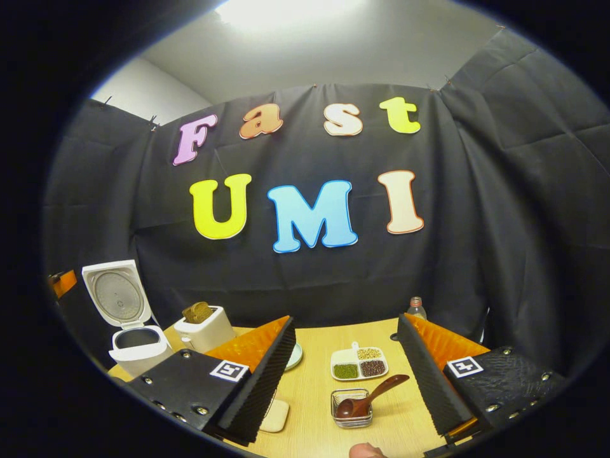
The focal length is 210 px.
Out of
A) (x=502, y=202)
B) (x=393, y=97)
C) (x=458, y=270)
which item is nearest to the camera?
(x=502, y=202)

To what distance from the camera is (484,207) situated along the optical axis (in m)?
0.555

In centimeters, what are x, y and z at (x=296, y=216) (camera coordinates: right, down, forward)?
(-3.6, -5.7, 82.8)

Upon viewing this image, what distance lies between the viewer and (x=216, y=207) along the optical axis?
87.4 centimetres

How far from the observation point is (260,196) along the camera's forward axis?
0.854 metres

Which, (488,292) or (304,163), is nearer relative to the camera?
(488,292)

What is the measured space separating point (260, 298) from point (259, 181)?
22.36 inches

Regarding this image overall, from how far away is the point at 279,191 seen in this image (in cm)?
84.4

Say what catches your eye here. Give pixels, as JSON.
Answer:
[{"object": "dark wooden spoon", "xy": [369, 397]}]

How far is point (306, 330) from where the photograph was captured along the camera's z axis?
70.5 centimetres

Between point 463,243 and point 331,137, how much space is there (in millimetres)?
781

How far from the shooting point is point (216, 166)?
2.918 feet

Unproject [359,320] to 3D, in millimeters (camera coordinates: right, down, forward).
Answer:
(216, 448, 769)

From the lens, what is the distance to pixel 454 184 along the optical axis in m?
0.688

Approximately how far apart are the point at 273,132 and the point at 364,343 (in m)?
1.052

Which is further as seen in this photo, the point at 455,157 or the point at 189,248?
the point at 189,248

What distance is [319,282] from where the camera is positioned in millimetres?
803

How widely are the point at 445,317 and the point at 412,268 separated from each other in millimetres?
302
